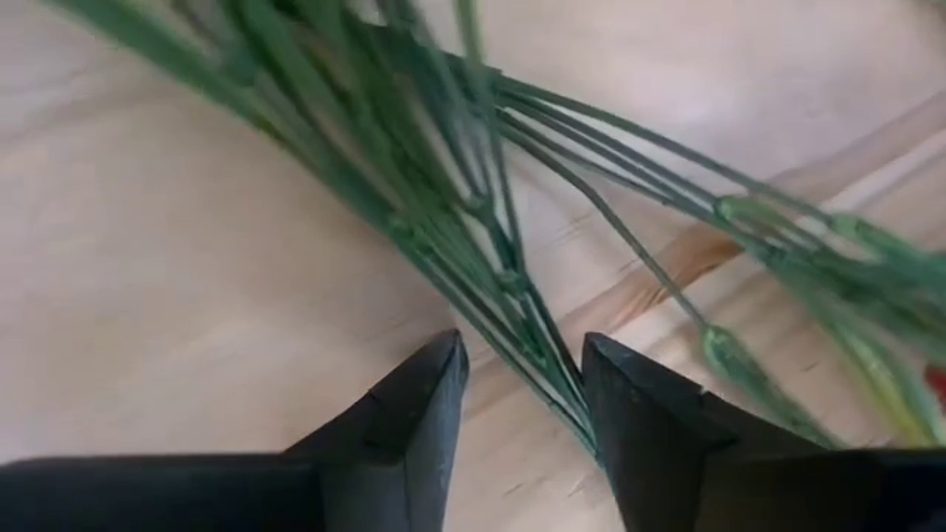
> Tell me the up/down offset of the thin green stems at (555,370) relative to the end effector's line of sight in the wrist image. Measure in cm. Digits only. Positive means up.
-0.2
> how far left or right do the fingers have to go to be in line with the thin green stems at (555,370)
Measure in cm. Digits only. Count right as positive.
0.6
